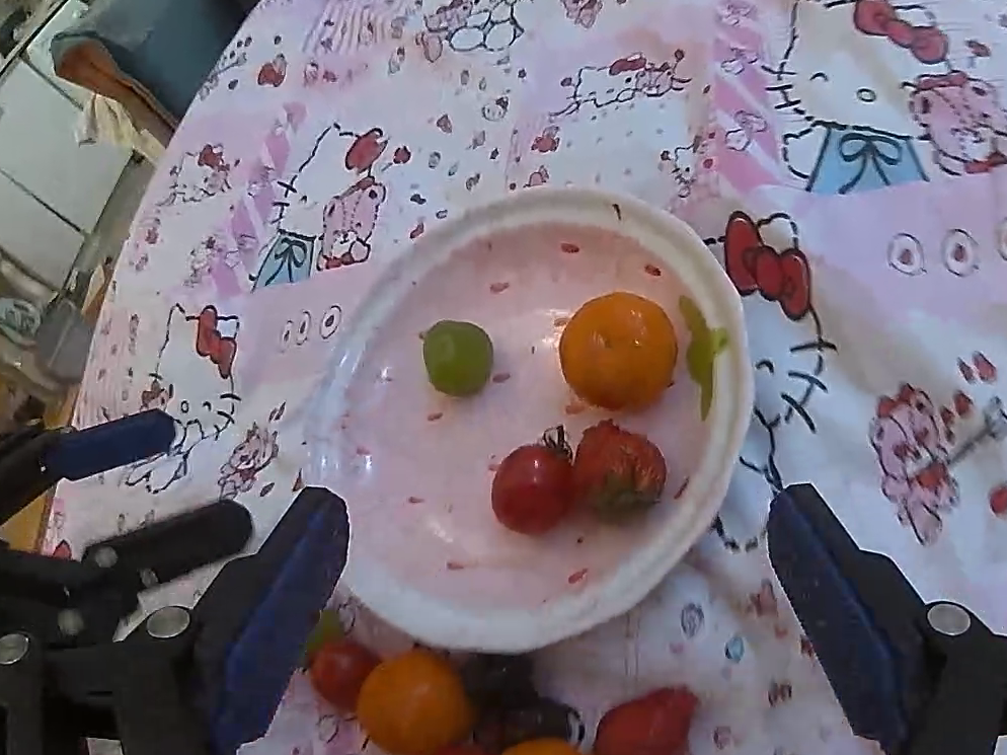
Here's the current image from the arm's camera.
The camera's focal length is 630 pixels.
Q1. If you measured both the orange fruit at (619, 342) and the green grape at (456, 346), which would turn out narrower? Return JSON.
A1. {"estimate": "green grape"}

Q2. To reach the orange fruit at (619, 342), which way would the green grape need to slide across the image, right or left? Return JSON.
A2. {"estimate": "right"}

